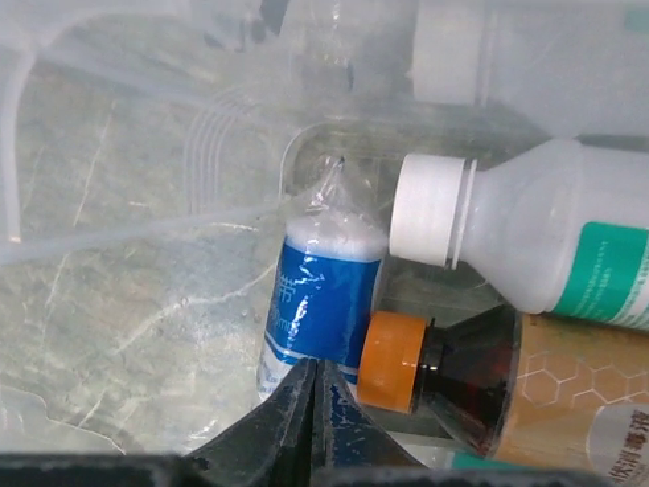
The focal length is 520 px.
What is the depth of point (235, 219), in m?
0.184
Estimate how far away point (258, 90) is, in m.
0.173
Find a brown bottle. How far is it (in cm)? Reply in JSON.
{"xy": [541, 392], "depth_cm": 12.9}
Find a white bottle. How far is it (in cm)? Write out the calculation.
Pixel: (628, 240)
Edges: (572, 315), (595, 149)
Apparent size = √((595 − 572)² + (315 − 149)²) = 168 px
True size ≈ 4.0 cm
Depth = focal length × true size ÷ apparent size = 520 × 4.0 ÷ 168 = 12.4 cm
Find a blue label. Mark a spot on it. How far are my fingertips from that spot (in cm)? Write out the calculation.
Where the fingertips would meet: pixel (342, 376), depth ≈ 14.9 cm
Blue label: pixel (320, 310), depth ≈ 14.6 cm
Ahead = object depth − fingertip depth = 14.6 − 14.9 = -0.3 cm
Right of the fingertips ≈ -0.6 cm
Down from the fingertips ≈ -1.9 cm
Straight-line distance = √(ahead² + right² + down²) = √((-0.3)² + (-0.6)² + (-1.9)²) = 2.0 cm
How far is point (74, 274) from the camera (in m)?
0.204
